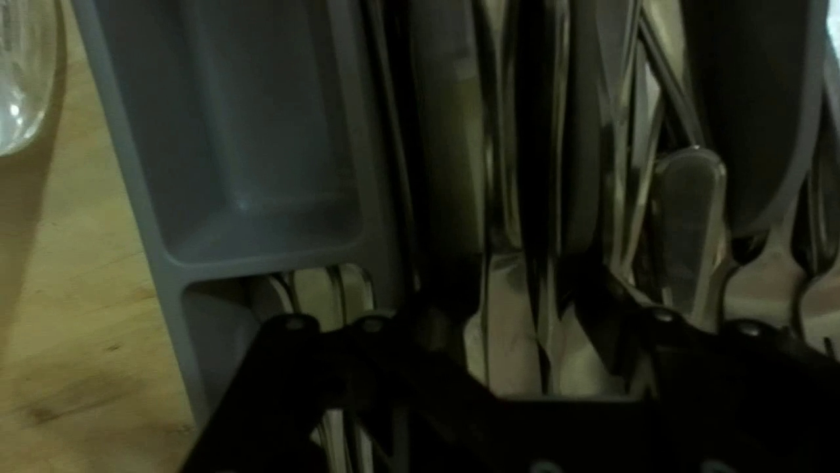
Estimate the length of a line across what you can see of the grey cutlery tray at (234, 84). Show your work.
True size ≈ 7.5 cm
Opposite edges: (134, 213), (382, 141)
Size in pixels = sqrt((382 - 134)^2 + (213 - 141)^2) = 258 px
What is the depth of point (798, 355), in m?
0.11
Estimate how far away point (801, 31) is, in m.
0.13
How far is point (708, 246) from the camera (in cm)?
16.9
